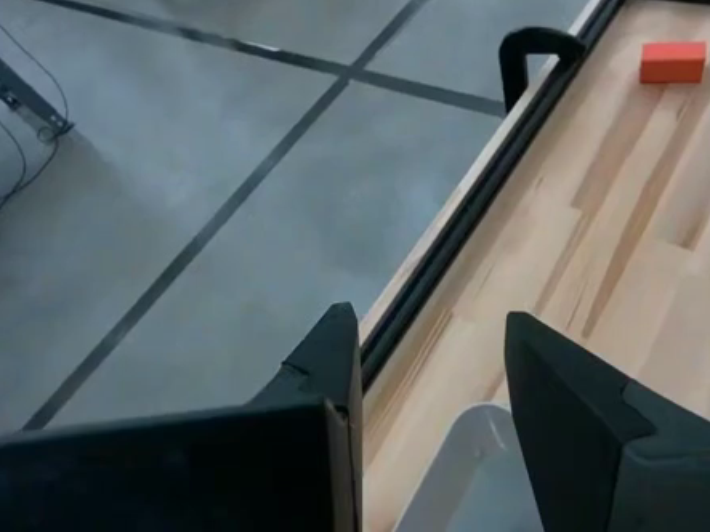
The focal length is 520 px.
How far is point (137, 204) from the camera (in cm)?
209.2
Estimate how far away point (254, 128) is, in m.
2.185
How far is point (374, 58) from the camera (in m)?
2.258
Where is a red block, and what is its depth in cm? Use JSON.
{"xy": [670, 60], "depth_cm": 53.3}
